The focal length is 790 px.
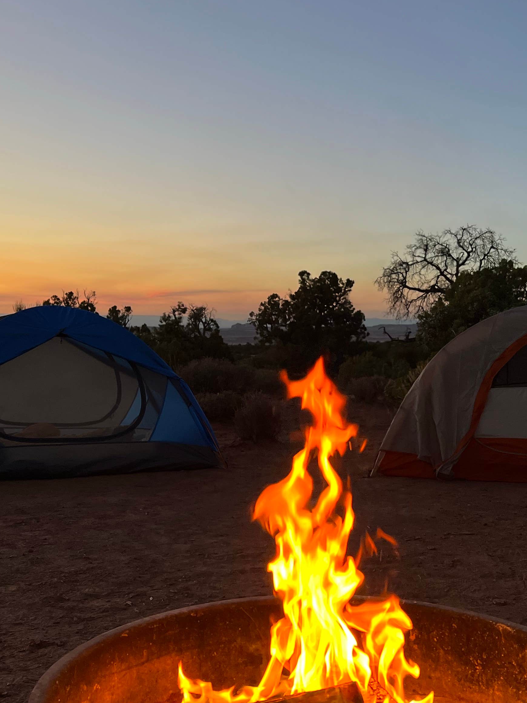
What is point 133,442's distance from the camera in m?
8.90

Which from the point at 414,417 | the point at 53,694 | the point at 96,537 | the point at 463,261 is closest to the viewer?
the point at 53,694

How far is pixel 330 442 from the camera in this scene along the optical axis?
2981 mm

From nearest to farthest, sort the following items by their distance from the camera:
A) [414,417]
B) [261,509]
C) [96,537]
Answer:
[261,509], [96,537], [414,417]

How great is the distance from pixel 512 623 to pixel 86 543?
14.2 feet

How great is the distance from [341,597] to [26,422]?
6949mm

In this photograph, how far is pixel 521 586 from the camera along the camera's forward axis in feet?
16.7

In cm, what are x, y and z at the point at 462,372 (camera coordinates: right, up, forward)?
(206, -22, 809)

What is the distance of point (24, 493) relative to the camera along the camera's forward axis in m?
7.91

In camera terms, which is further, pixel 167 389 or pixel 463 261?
pixel 463 261

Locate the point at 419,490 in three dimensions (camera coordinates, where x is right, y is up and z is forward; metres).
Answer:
(1.58, -1.41, 7.87)

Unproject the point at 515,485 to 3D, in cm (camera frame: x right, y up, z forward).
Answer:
(261, -140, 806)

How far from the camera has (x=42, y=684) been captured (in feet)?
6.45

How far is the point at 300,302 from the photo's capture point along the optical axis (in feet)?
90.2

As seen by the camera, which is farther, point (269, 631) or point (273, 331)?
point (273, 331)

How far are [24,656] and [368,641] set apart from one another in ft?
7.44

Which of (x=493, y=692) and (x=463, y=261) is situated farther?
(x=463, y=261)

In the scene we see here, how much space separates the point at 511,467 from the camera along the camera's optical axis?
8.21 m

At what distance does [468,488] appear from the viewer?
7.95 m

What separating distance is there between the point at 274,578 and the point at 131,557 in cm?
316

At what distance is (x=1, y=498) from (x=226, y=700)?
5.81 m

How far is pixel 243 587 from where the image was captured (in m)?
5.14

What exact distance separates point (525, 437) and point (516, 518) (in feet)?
5.01
